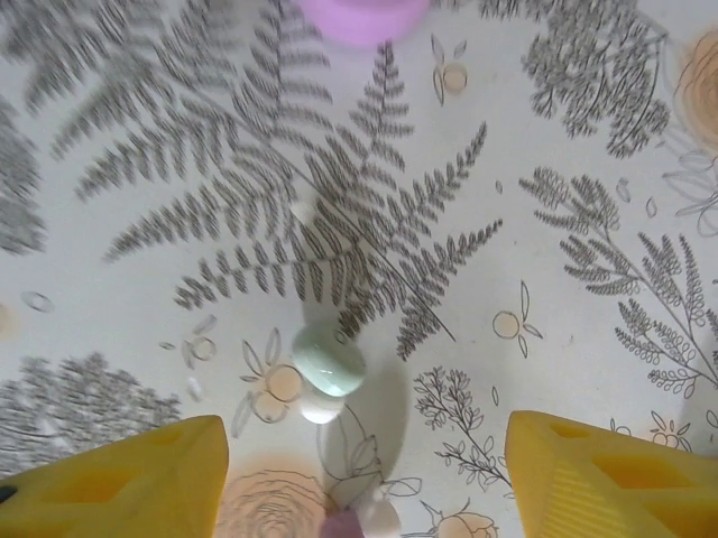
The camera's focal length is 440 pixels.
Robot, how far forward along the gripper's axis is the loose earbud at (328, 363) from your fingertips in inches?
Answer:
1.2
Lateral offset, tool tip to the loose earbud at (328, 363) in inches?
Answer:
0.4 left
